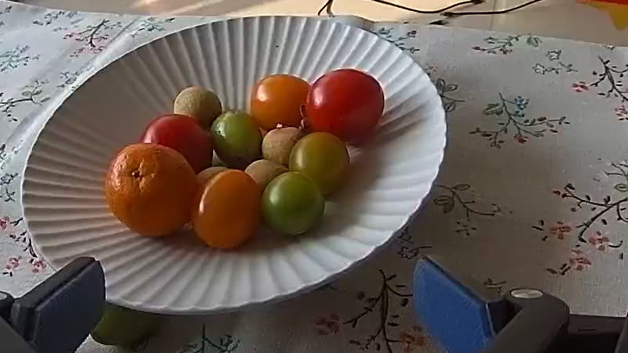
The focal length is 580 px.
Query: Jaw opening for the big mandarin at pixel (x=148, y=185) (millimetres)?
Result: approximately 41 millimetres
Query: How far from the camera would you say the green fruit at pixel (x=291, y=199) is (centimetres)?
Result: approximately 23.5 centimetres
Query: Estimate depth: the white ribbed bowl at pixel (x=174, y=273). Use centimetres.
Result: approximately 22.9 centimetres
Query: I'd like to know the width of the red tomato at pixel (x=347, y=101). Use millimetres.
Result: approximately 35 millimetres
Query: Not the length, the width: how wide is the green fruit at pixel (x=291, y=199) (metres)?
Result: approximately 0.025 metres
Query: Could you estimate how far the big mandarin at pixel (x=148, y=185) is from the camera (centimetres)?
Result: approximately 23.9 centimetres
